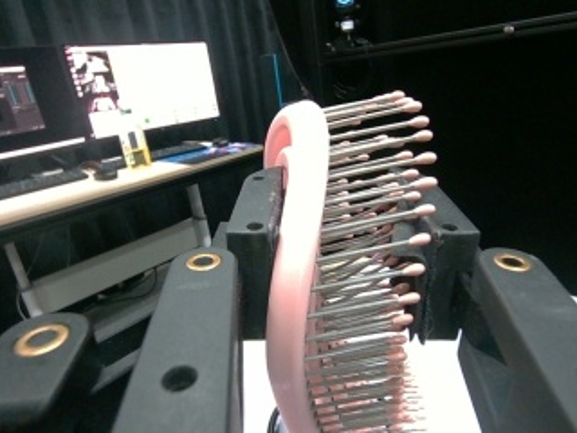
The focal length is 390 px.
distance from camera to pixel (503, 76)?
a) 106.2 centimeters
b) 157.2 centimeters
a) 106.2 centimeters
Does the camera see pixel (54, 239) at a greater distance than pixel (293, 237)?
a) No
b) Yes
b) Yes
Camera distance of pixel (114, 202)?
a) 62.8 centimeters
b) 110.0 centimeters
b) 110.0 centimeters
What's the depth of pixel (532, 145) in this frame?
a) 154.2 centimeters
b) 105.6 centimeters
b) 105.6 centimeters
